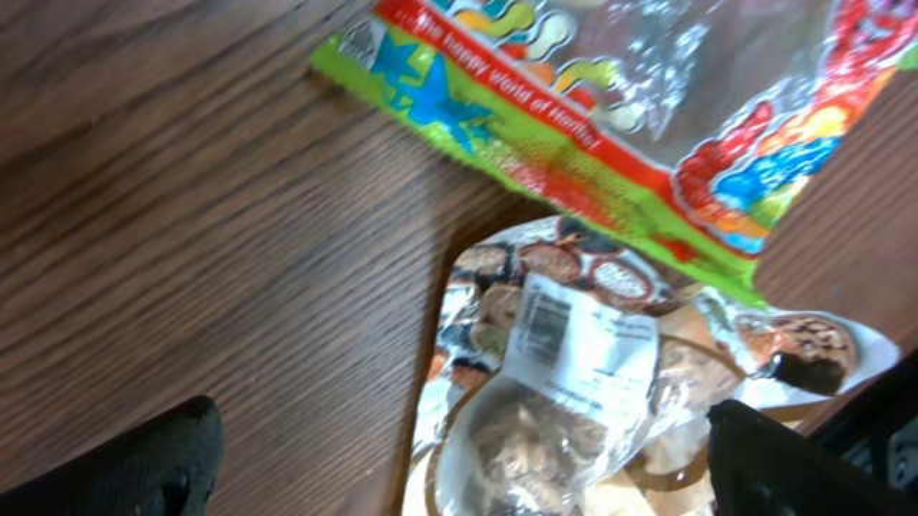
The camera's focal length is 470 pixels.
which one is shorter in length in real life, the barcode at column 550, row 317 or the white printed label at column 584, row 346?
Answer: The barcode.
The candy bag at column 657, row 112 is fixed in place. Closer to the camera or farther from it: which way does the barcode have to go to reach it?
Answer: Closer.
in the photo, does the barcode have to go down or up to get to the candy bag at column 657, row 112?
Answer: Up.
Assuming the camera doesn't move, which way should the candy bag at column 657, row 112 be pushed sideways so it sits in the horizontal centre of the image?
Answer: Left.
